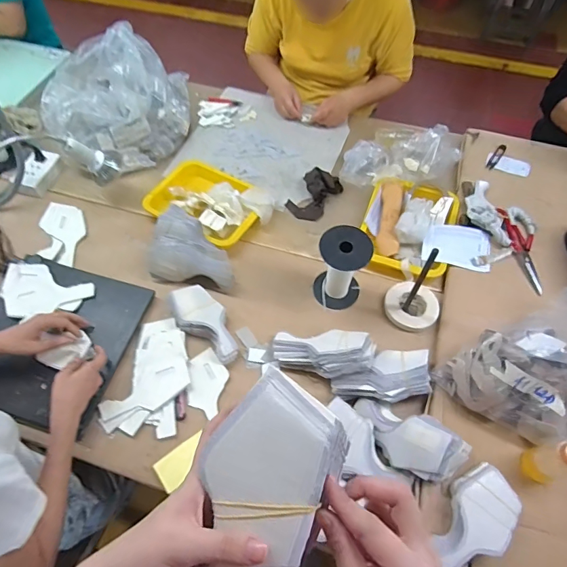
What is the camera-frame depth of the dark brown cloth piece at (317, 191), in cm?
103.3
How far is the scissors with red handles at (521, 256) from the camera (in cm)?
91.8
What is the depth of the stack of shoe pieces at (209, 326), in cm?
83.0
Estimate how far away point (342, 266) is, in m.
0.798
